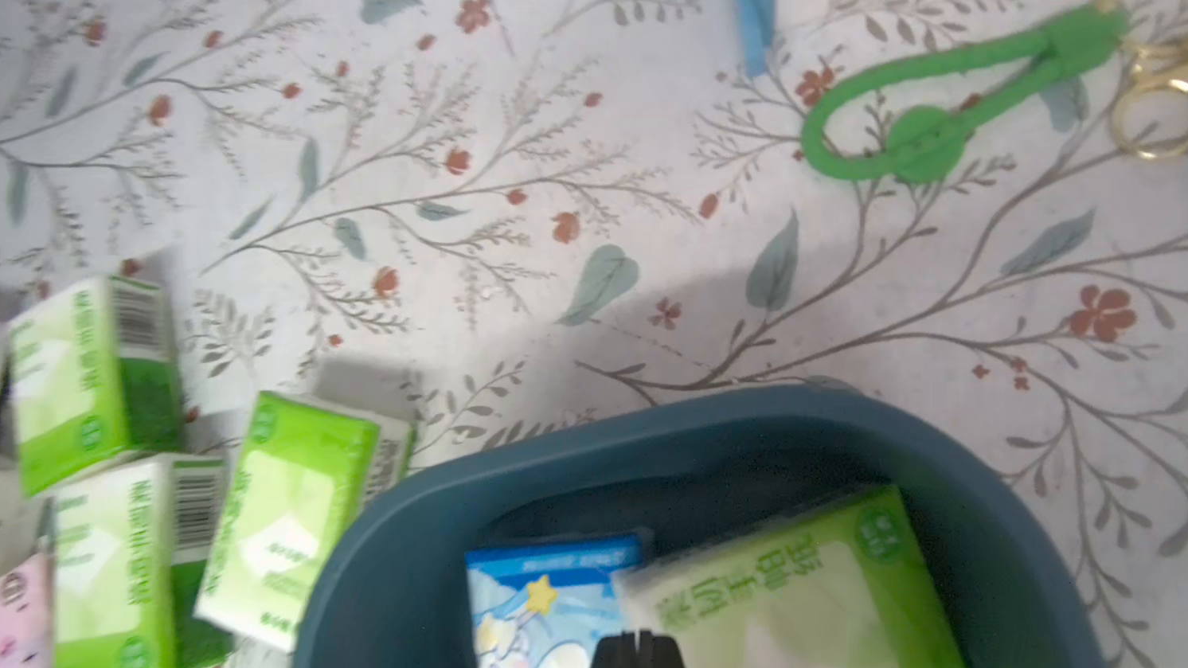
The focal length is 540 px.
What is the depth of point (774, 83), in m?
0.183
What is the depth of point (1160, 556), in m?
0.139
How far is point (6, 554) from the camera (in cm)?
22.9
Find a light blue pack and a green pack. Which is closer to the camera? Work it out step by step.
Light blue pack: at (539, 589), depth ≈ 14.4 cm
Green pack: at (93, 344), depth ≈ 21.1 cm
Compare the depths: 14.4 < 21.1
Closer to the camera: light blue pack
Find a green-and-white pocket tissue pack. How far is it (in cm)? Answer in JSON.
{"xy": [804, 616], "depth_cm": 12.4}
